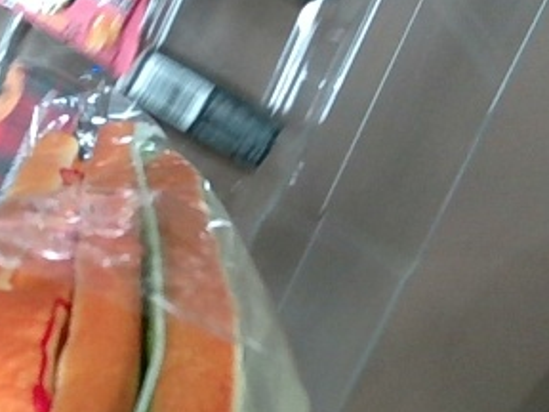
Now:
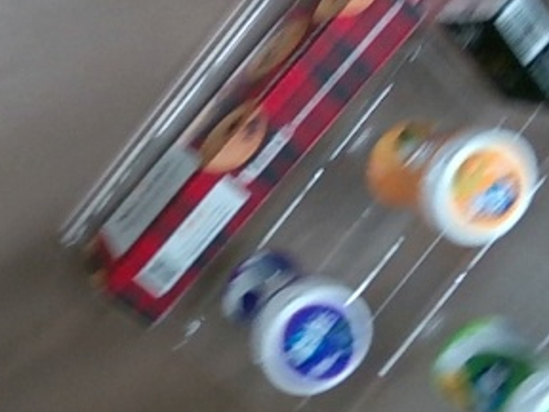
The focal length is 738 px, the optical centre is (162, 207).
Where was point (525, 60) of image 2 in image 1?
[182, 125]
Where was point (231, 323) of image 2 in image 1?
out of view
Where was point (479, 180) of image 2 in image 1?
hidden
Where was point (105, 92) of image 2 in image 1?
out of view
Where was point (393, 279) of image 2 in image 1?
hidden
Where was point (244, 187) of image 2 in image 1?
out of view
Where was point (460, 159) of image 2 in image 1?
hidden
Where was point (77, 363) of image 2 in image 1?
out of view
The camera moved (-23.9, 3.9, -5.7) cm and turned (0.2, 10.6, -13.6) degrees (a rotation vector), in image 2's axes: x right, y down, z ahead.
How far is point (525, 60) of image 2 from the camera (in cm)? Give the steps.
Match in image 1: (182, 125)
Lens distortion: small
Without the rotation = (182, 125) rotated by (-0.2, -10.6, 13.6) degrees = (65, 118)
Parallax in x = 65 - 525 = -460 px
Pixels from centre = 65 - 162 = -97 px
Depth = (focal length * move right - pixels from centre * move ahead) / parallax = (738 * (-23.9) - (-97) * (-5.7)) / (-460) = (-17638.2 - 552.9) / (-460) = -18191.1 / (-460) = 39.5 cm
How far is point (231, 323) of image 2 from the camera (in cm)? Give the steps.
Match in image 1: out of view, so can't triangulate
Depth by eye ~ 54.8 cm
